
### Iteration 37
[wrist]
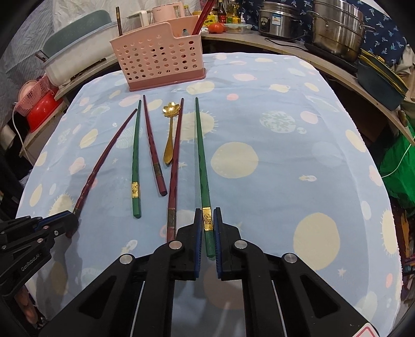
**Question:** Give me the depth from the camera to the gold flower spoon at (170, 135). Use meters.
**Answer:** 0.208 metres.


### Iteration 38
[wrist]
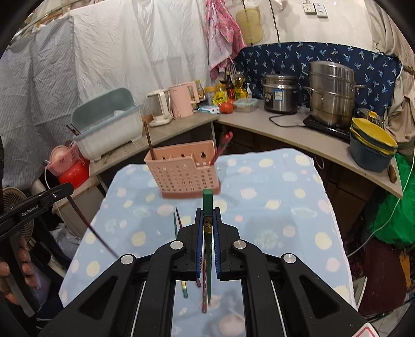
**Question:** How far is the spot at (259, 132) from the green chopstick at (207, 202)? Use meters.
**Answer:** 0.721 metres.

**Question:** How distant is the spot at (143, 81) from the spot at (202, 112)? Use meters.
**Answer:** 0.476 metres.

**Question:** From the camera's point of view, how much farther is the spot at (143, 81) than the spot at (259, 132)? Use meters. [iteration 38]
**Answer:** 0.151 metres.


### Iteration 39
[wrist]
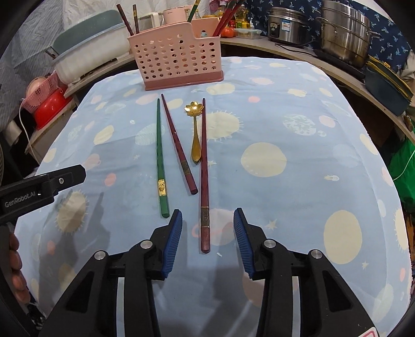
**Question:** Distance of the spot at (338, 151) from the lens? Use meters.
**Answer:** 0.158 metres.

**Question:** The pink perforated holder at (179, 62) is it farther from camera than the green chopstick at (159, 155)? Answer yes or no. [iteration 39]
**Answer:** Yes.


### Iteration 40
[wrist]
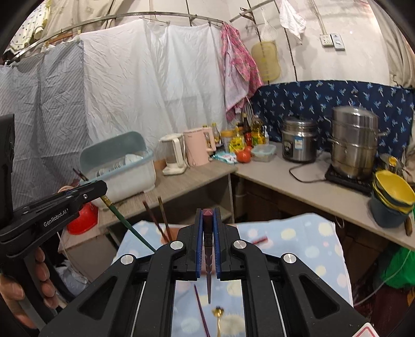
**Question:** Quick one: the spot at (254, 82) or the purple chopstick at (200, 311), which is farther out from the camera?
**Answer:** The spot at (254, 82).

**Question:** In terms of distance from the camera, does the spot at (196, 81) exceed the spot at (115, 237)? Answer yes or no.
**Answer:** Yes.


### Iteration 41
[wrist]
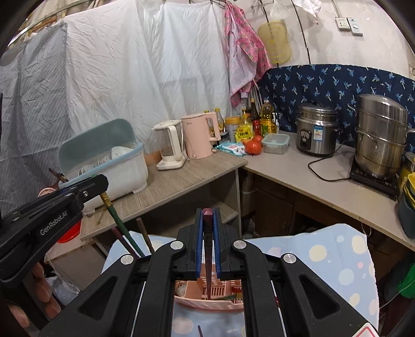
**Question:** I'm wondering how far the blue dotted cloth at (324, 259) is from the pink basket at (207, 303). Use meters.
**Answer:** 0.299 metres.

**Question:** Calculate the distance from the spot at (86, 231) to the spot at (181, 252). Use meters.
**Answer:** 0.609 metres.

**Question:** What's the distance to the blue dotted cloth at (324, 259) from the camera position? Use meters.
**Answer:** 0.279 metres.

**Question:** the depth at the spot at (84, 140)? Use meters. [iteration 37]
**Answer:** 0.233 metres.

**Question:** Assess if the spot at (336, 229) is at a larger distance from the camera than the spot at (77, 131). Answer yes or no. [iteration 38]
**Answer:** No.

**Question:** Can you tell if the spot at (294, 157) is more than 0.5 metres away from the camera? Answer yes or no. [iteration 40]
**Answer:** Yes.

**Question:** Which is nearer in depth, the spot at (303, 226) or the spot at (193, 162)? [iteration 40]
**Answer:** The spot at (303, 226).

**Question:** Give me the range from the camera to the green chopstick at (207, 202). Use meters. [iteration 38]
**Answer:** 0.109 metres.

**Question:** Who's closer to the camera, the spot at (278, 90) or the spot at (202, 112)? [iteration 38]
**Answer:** The spot at (278, 90).

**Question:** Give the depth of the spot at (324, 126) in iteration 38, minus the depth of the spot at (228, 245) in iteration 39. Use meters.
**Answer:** 0.501 metres.

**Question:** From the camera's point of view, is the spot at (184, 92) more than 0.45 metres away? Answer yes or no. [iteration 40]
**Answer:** Yes.

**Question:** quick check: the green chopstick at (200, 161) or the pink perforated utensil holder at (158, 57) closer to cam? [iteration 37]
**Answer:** The green chopstick.

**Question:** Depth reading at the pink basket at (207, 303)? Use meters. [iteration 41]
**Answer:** 0.196 metres.

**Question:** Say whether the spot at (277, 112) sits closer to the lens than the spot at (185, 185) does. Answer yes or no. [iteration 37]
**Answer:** No.

